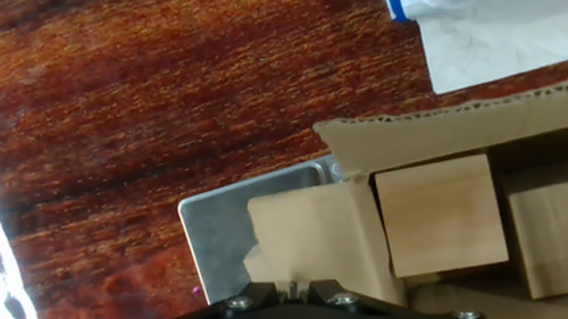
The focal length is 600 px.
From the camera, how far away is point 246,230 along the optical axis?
40.6 centimetres

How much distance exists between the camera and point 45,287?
0.456 meters

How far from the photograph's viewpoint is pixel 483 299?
1.156 ft

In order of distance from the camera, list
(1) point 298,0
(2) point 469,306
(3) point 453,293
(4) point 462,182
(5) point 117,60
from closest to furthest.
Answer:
(4) point 462,182, (2) point 469,306, (3) point 453,293, (1) point 298,0, (5) point 117,60

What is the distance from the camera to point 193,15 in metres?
0.410

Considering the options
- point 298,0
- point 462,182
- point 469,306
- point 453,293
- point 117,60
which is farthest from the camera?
point 117,60

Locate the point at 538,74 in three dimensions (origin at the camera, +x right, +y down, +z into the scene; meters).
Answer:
(0.162, -0.054, 0.377)

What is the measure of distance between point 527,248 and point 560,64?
0.406ft

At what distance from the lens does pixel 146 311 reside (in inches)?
17.51

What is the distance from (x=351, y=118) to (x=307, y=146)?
0.116 feet

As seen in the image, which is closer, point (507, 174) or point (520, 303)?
point (520, 303)

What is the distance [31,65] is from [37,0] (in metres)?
0.046

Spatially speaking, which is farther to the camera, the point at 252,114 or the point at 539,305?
the point at 252,114

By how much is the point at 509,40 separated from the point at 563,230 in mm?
125

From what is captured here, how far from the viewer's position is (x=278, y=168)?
414 mm

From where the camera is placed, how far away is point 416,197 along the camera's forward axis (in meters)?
0.332

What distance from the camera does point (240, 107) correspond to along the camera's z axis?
16.27 inches

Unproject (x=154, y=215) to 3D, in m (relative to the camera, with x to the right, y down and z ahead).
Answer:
(-0.093, 0.040, 0.434)

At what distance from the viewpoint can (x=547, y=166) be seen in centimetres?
36.7

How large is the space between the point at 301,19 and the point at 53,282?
26.6cm

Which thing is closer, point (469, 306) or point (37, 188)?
point (469, 306)

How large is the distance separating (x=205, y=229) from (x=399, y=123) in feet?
0.760

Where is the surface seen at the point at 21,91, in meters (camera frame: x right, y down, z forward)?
(-0.190, -0.049, 0.438)
